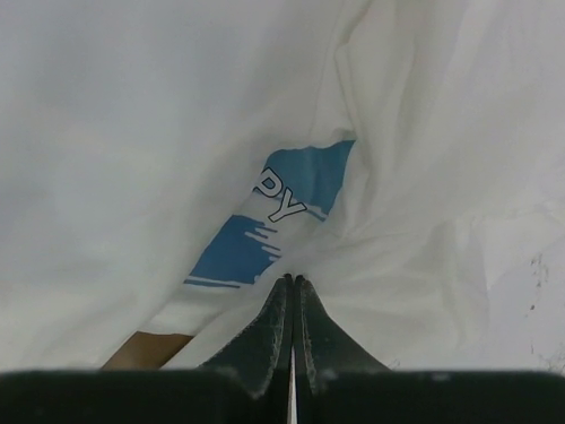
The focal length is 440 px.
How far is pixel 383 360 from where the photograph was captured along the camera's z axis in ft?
0.619

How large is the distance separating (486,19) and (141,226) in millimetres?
137

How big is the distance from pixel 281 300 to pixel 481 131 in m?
0.108

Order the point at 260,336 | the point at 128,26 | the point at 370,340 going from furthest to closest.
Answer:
the point at 370,340 > the point at 128,26 > the point at 260,336

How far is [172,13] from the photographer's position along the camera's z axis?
0.127 meters

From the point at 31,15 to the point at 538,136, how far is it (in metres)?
0.183

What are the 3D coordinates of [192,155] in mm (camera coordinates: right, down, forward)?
(-28, -17, 138)

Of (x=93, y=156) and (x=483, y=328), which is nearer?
(x=93, y=156)

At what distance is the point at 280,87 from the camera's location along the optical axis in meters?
0.143

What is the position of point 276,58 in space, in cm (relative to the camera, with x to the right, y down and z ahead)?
(-0.2, -4.8, 14.0)

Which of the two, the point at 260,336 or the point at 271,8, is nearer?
the point at 260,336

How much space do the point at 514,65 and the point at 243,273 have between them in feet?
0.429

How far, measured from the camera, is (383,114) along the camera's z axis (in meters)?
0.153

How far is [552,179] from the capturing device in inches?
7.42

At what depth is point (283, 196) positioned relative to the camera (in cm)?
15.5

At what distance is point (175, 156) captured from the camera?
13.7 cm

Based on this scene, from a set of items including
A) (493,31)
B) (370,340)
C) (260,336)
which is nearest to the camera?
(260,336)

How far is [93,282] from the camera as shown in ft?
0.454

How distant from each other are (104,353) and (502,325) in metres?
0.176

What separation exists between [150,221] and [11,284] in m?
0.044

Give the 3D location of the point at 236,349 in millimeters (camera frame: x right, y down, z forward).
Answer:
(-9, 27, 87)

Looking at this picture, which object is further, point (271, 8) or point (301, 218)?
point (301, 218)

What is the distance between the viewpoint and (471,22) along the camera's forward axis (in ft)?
0.492
